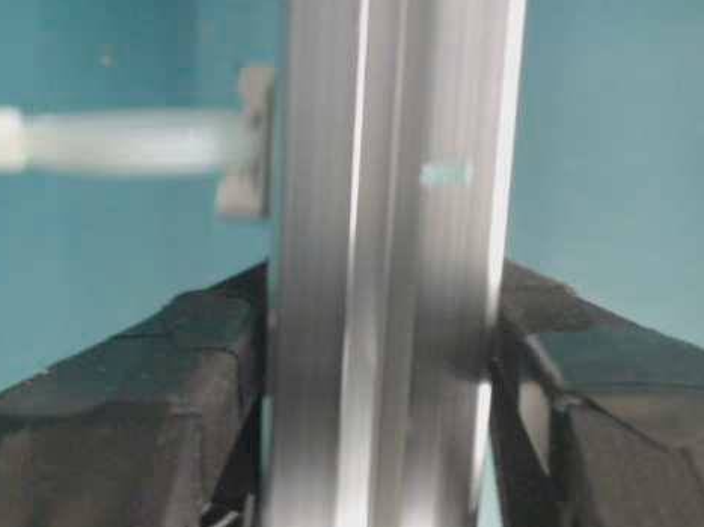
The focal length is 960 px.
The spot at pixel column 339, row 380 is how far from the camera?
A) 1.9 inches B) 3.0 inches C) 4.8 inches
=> C)
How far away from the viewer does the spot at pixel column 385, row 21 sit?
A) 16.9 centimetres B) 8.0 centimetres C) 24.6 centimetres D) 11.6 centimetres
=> D)
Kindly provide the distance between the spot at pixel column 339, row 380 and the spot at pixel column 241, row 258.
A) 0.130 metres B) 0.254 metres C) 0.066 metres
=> B)
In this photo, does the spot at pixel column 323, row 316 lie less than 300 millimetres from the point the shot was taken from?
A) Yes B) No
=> A)
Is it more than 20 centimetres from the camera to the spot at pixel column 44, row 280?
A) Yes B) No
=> A)
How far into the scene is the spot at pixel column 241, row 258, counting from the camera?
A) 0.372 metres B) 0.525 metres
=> A)
